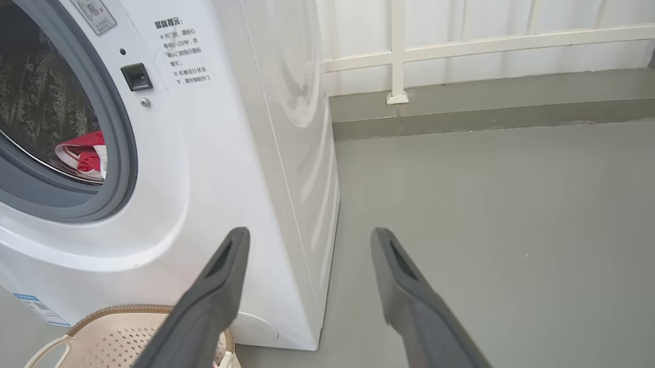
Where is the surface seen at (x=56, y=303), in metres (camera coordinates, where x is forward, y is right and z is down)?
(0.516, -0.510, 0.227)

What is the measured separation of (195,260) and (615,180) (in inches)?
36.76

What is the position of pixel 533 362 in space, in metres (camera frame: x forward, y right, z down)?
(0.461, 0.303, 0.263)

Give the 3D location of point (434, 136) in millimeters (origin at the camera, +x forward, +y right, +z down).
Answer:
(1016, 344, -151)

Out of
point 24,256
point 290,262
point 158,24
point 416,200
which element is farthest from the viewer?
point 416,200

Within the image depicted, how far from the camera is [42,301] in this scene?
52.2 centimetres

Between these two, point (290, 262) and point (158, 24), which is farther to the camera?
point (290, 262)

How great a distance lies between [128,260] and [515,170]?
896 millimetres

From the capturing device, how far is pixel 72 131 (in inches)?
19.77

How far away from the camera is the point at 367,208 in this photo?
79.4 centimetres

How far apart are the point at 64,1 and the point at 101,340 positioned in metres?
0.51

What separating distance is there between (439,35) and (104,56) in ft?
3.41

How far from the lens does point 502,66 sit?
1.14 meters

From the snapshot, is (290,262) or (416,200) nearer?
(290,262)

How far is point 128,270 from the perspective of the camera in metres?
0.41

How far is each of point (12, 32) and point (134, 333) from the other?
1.838 feet

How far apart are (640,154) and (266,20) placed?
3.317ft

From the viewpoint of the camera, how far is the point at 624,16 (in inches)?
37.79

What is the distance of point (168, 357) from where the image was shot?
0.187 ft

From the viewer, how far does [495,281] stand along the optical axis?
583mm

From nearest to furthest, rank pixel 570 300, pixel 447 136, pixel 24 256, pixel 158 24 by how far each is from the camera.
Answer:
pixel 158 24
pixel 24 256
pixel 570 300
pixel 447 136

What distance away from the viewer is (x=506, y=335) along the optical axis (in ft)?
1.64
